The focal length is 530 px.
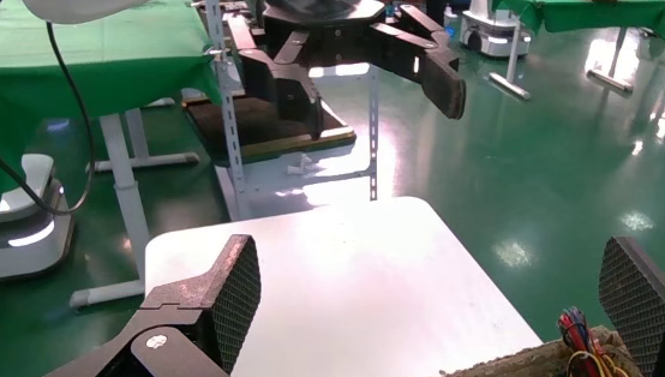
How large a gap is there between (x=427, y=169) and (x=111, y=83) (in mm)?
1690

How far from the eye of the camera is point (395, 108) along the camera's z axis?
342.2 cm

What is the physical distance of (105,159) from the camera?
2.613m

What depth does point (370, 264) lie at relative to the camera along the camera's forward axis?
3.171 feet

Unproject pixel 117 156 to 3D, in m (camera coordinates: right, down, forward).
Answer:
(-0.595, -0.086, 1.549)

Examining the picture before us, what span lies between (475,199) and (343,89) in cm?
151.7

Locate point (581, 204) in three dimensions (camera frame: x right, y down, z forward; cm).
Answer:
(117.0, 7.5, 233.7)

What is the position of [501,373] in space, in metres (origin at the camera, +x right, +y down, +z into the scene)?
(0.132, 0.145, 0.389)

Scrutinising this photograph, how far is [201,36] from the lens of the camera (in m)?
1.549

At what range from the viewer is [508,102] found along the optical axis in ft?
11.324

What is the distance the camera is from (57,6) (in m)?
0.568

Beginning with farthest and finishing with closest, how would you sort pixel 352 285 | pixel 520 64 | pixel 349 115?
pixel 520 64 → pixel 349 115 → pixel 352 285

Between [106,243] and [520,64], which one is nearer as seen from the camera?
[106,243]

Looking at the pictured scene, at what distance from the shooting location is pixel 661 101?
342.5cm

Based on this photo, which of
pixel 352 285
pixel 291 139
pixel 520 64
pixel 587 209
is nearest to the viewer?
pixel 352 285

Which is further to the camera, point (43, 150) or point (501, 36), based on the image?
point (501, 36)

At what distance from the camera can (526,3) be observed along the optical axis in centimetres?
330.2

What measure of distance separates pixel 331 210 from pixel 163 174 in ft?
5.205

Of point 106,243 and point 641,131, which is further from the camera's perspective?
point 641,131

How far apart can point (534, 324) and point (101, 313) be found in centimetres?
141.5

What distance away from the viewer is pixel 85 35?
4.979ft

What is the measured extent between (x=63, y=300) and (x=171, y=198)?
660 mm

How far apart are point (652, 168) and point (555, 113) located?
2.596 feet
